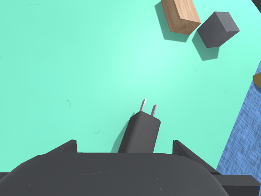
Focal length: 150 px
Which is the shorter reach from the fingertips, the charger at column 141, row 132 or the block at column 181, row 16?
the charger
